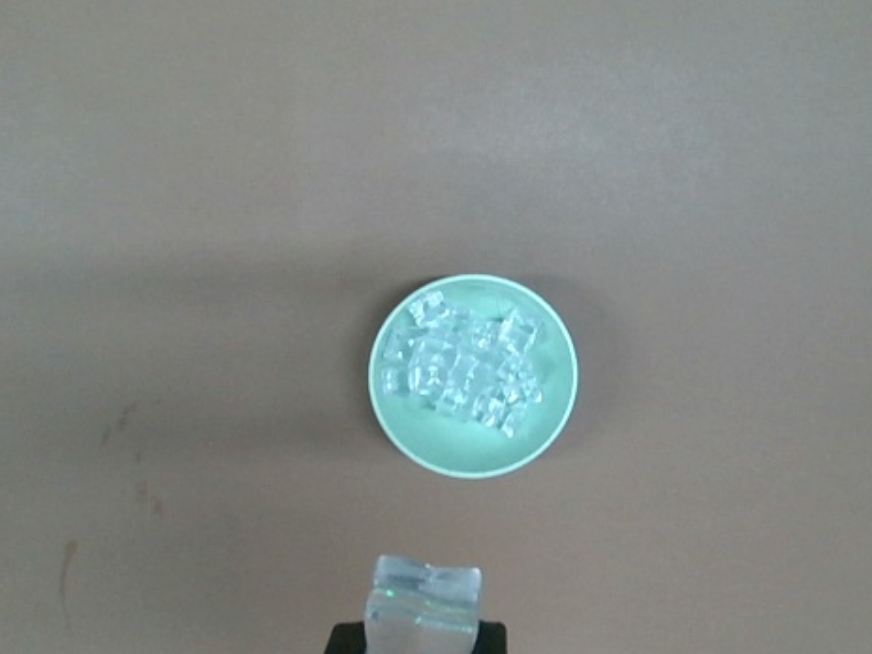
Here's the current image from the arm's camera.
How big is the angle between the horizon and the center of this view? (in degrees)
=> Roughly 80°
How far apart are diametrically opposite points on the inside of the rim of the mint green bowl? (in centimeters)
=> Roughly 12.9 cm
